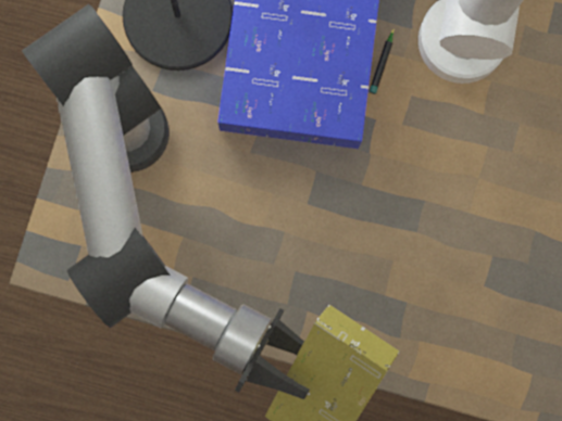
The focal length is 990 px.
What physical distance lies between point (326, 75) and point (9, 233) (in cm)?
109.9

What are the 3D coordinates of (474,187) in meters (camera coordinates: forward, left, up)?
(1.357, -0.266, 0.032)

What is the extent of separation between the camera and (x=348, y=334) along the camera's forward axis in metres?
1.070

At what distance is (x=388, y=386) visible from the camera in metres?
1.319

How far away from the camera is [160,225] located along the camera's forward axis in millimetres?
1343

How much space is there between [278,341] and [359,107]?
347 mm

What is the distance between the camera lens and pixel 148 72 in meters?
1.371

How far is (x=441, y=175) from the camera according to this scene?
135.9 centimetres

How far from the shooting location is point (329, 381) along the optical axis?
3.604 ft

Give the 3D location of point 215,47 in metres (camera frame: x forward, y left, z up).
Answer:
(1.363, 0.090, 0.225)

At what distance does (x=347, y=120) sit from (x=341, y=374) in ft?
1.234

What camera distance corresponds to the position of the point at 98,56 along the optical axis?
1094 mm

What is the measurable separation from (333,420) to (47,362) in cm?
116.0

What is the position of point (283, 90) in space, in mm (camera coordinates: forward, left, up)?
(1316, -3, 160)

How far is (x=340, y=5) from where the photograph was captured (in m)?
1.333

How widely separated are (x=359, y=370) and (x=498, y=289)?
34.8 cm

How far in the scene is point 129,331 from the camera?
214.8cm
